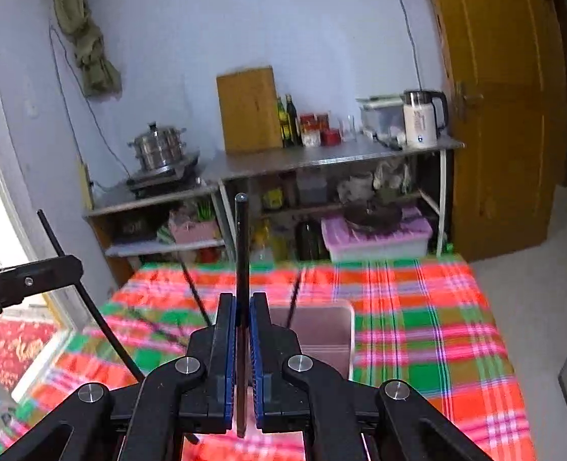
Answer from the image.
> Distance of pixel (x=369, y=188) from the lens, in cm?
roughly 161.7 cm
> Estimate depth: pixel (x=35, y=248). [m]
roughly 1.093 m
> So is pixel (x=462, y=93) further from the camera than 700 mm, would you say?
yes
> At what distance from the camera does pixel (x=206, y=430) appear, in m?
roughly 0.065 m
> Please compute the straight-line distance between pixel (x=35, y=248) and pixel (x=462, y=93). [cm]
roughly 211.4 cm
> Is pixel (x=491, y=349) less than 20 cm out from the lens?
no
